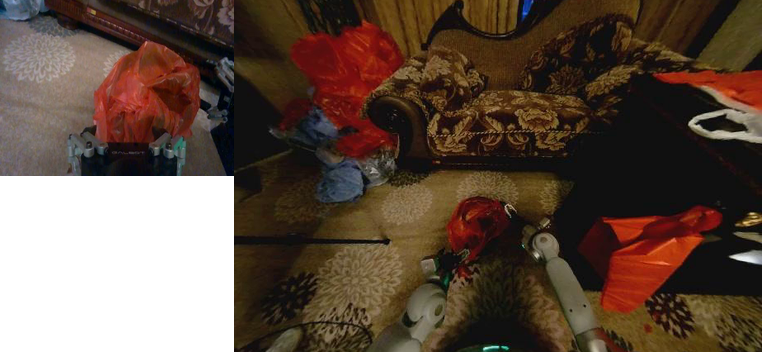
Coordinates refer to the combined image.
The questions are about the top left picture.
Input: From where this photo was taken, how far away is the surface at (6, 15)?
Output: The distance from the camera to the surface at (6, 15) is 0.694 m.
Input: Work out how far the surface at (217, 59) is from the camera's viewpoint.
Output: In camera coordinates, the surface at (217, 59) has a depth of 0.817 m.
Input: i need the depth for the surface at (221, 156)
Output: The surface at (221, 156) sits 0.594 m from the camera.
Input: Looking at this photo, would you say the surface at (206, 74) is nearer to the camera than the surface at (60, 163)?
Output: No
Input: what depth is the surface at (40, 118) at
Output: Relative to the camera, the surface at (40, 118) sits at a depth of 0.451 m.
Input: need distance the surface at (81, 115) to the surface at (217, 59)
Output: The direct distance between the surface at (81, 115) and the surface at (217, 59) works out to 0.929 m.
